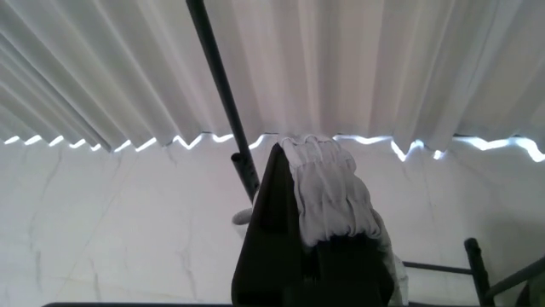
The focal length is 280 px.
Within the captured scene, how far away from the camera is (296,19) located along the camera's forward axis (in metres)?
1.043

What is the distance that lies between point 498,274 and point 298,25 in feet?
3.959

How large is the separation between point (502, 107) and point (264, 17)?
1097 millimetres

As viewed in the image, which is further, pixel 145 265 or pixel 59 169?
pixel 59 169

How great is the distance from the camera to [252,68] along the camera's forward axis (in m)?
1.272

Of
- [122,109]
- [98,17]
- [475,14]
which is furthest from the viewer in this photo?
[122,109]

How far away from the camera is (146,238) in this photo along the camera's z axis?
4.446ft

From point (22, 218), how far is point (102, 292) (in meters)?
0.799

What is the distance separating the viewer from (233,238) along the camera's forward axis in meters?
1.282

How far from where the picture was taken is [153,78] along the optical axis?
4.433ft

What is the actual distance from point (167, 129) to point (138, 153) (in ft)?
0.844

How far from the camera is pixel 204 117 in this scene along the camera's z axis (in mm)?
1582

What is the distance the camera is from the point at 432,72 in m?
1.057

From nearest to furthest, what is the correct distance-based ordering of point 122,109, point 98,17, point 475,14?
1. point 475,14
2. point 98,17
3. point 122,109

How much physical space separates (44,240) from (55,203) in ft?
0.776

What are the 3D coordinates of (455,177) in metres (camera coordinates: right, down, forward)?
(0.870, 0.104, 1.292)

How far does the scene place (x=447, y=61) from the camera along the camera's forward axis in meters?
1.051

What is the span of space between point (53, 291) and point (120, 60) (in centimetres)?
109.9

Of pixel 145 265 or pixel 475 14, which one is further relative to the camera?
pixel 145 265

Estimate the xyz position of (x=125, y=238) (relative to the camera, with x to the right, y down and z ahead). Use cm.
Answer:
(-73.2, 41.5, 137.3)

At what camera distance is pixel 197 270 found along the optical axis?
1216 millimetres

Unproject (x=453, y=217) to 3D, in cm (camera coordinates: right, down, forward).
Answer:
(78.7, 26.8, 118.0)

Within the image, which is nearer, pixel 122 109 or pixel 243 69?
pixel 243 69
